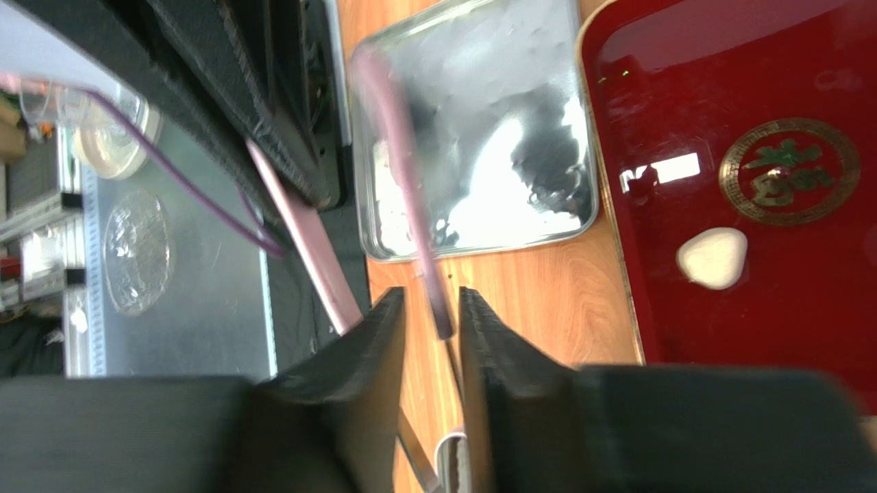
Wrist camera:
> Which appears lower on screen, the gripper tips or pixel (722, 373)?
In the picture, pixel (722, 373) appears lower than the gripper tips.
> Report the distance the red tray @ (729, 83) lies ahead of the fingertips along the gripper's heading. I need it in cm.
Around 13.9 centimetres to go.
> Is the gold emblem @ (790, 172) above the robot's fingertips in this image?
Yes.
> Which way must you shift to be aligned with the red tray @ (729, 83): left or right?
Right, that's it.
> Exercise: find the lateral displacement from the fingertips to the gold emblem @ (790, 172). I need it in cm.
About 18.4 centimetres right, I think.
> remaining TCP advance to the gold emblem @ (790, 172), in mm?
That'd be 90 millimetres.
